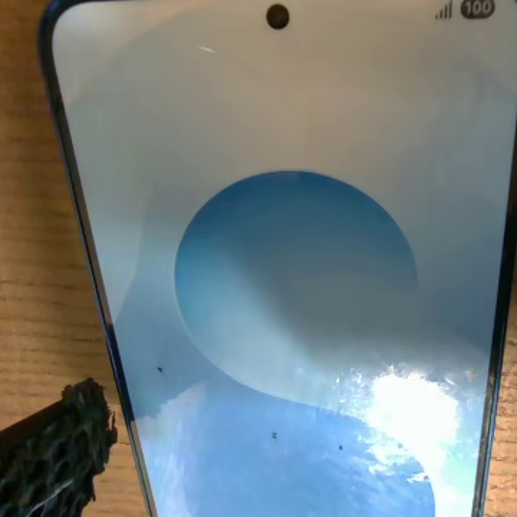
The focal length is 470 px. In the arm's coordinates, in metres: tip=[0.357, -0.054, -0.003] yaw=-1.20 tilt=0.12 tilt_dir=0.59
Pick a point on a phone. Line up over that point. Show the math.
Phone: pixel (293, 259)
Spot straight below the gripper: (322, 423)
Error right in the picture ≈ -0.005 m
Error up in the picture ≈ 0.036 m
Picture right, in the arm's axes = (cos(yaw), sin(yaw)) = (cos(-1.20), sin(-1.20)) = (0.362, -0.932)
Picture up, in the arm's axes = (-sin(yaw), cos(yaw)) = (0.932, 0.362)
Move = error right × picture right + error up × picture up = -0.005 × (0.362, -0.932) + 0.036 × (0.932, 0.362) = (0.032, 0.018) m
Target = tip + move = (0.357, -0.054) + (0.032, 0.018) = (0.389, -0.036) m
Length of the move = √(0.032² + 0.018²) = 0.037 m
Lined up to begin with (within 0.02 m)? 0.037 ≥ 0.02, so no
